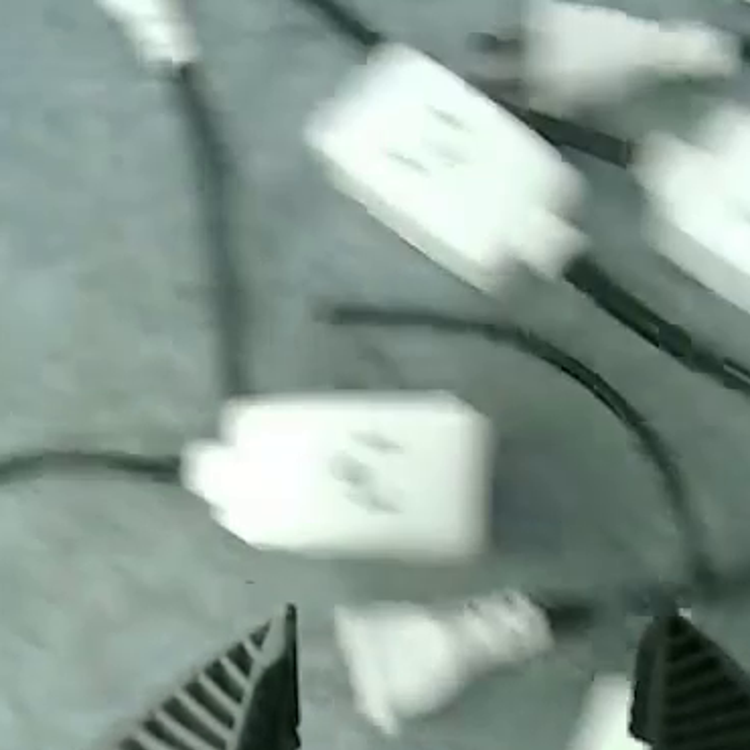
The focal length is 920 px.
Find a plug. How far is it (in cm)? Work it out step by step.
Location: (436, 161)
Edges: (404, 238), (501, 108)
Apparent size = √((501 - 404)² + (238 - 108)²) = 162 px
Real size ≈ 3.1 cm
Depth = focal length × real size / apparent size = 920 × 3.1 / 162 = 17.6 cm
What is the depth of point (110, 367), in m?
0.202
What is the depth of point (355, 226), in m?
0.196
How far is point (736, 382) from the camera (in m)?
0.176
